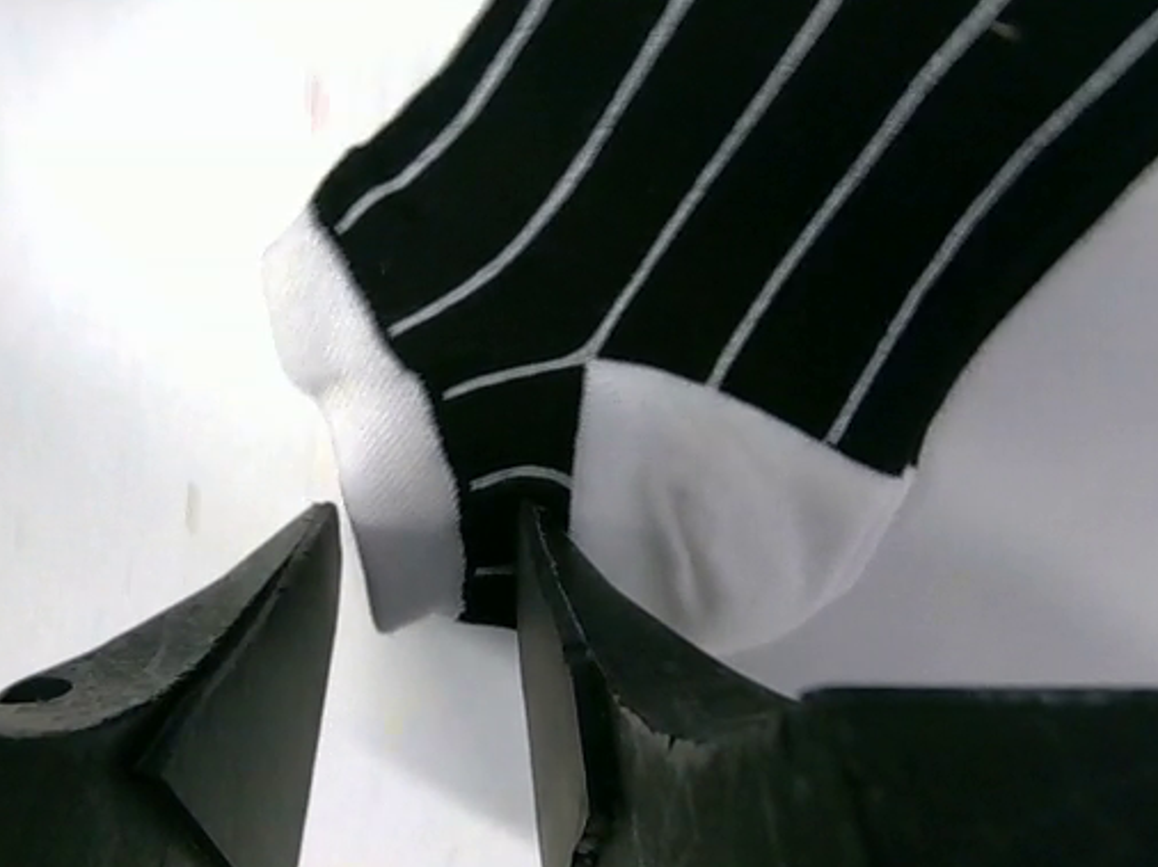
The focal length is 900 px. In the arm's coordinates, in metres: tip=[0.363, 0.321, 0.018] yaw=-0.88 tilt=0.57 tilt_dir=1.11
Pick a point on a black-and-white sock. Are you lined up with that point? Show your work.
Black-and-white sock: at (671, 264)
Spot straight below the gripper: (426, 530)
Gap right in the image ≈ 0.037 m
Gap up in the image ≈ 0.046 m
Image right, in the arm's axes = (cos(yaw), sin(yaw)) = (cos(-0.88), sin(-0.88)) = (0.637, -0.771)
Image up, in the arm's axes = (-sin(yaw), cos(yaw)) = (0.771, 0.637)
Move = gap right × image right + gap up × image up = 0.037 × (0.637, -0.771) + 0.046 × (0.771, 0.637) = (0.059, 0.001) m
Target = tip + move = (0.363, 0.321) + (0.059, 0.001) = (0.422, 0.322) m
Length of the move = √(0.059² + 0.001²) = 0.059 m
Lined up (within 0.02 m)? 0.059 ≥ 0.02, so no
